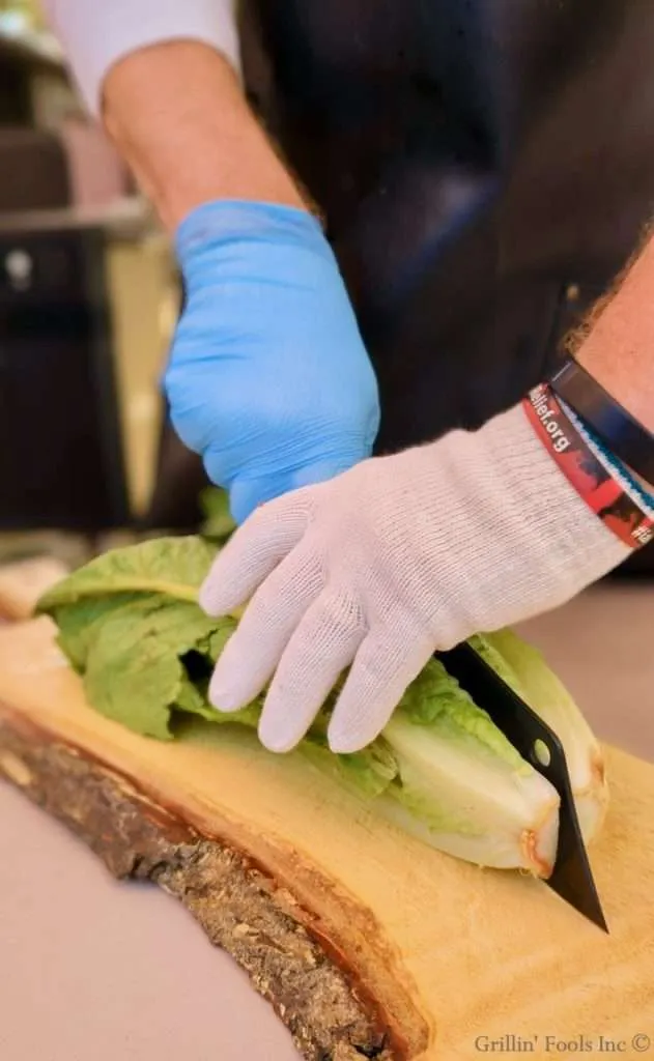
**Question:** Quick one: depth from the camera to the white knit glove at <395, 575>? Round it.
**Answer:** Measured from the camera, the white knit glove at <395, 575> is 69 centimetres away.

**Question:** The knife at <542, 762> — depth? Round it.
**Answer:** Measured from the camera, the knife at <542, 762> is 70 centimetres away.

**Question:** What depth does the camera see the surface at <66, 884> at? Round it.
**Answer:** Seen from the camera, the surface at <66, 884> lies at a depth of 74 centimetres.

